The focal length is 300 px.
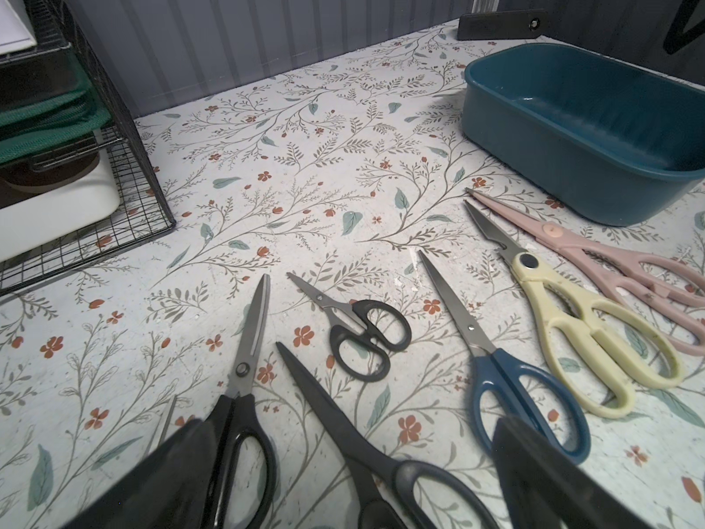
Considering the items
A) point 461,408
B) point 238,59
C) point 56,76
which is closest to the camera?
point 461,408

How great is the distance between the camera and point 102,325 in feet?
0.79

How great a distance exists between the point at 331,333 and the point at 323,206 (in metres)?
0.14

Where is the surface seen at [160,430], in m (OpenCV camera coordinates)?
(-0.125, 0.101, 0.192)

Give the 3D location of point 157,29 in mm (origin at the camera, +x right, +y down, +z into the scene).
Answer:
(-284, -320, 427)

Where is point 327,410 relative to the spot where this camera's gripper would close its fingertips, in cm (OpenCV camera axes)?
(-1.6, 3.8, 9.5)

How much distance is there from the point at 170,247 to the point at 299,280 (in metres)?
0.14

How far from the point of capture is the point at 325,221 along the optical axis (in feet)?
0.98

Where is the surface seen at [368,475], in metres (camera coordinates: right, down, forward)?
(0.009, 0.114, 0.172)

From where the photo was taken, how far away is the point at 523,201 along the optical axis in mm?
305

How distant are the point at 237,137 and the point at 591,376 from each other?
0.44 metres

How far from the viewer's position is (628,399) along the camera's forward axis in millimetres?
189

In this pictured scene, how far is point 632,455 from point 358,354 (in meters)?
0.17

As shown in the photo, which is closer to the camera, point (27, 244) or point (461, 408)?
point (461, 408)

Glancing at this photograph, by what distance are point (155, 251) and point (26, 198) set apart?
108 millimetres

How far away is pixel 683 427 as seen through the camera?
0.18m

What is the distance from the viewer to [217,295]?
25.2 centimetres

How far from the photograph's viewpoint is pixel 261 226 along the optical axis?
29.9 centimetres

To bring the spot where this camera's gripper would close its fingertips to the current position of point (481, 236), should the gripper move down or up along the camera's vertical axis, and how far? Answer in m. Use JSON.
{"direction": "up", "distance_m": 0.074}

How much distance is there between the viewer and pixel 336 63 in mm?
527

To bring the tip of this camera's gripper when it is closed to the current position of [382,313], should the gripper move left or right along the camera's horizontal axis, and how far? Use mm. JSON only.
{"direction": "right", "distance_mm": 25}

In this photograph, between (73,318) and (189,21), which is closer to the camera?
(73,318)

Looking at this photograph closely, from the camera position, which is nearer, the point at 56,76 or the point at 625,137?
the point at 56,76

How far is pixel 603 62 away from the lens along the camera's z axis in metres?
0.33

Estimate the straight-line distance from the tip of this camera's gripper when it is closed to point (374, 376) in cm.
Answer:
11.4

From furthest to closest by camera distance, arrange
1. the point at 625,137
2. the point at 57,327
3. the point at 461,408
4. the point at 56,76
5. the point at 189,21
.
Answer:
the point at 189,21 → the point at 625,137 → the point at 57,327 → the point at 56,76 → the point at 461,408

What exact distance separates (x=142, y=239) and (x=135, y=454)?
182 mm
